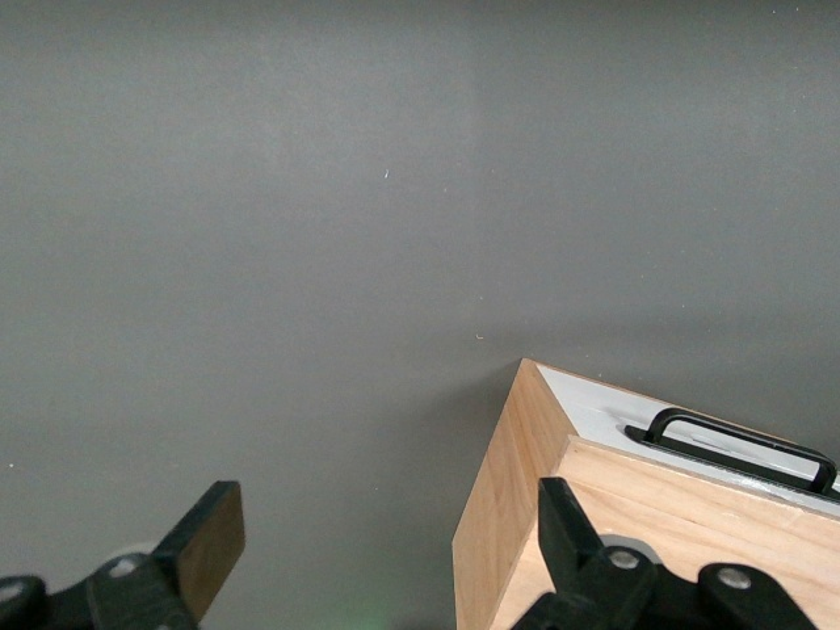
> Would you need to slide right to line up with the black handle at (792,446)? Return a boolean.
True
> At what distance from the camera does the black handle at (792,446) appear? (Unit: metres) Leave out the unit.
0.425
